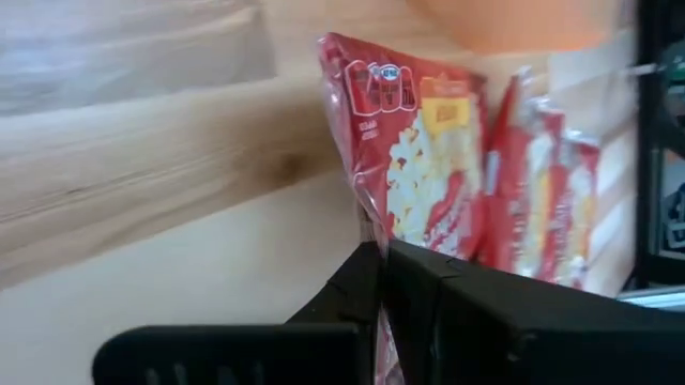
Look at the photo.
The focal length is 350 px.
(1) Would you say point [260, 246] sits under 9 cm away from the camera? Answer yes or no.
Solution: No.
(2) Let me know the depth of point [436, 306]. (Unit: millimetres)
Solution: 64 mm.
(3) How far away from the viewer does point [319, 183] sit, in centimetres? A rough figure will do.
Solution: 17 cm.
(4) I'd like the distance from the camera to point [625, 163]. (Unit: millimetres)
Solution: 528 mm.
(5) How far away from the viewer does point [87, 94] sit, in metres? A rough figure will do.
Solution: 0.11 m.
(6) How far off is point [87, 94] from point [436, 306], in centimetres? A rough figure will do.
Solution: 12 cm.
